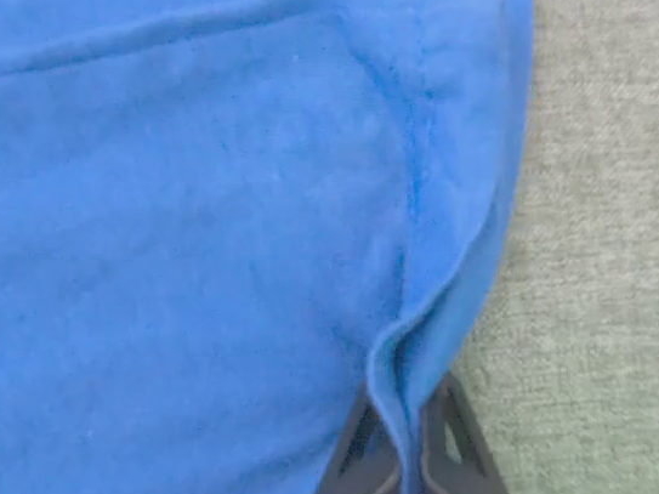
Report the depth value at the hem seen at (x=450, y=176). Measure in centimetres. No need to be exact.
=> Depth: 10 cm.
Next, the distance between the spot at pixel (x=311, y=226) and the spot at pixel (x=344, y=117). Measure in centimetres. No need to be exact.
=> That's roughly 2 cm.
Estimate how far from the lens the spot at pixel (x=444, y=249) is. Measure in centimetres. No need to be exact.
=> It's 9 cm away.
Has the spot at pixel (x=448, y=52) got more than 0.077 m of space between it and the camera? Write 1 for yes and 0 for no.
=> 1
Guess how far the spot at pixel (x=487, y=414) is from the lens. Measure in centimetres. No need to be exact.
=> That's 10 cm.
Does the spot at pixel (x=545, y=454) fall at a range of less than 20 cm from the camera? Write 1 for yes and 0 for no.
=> 1
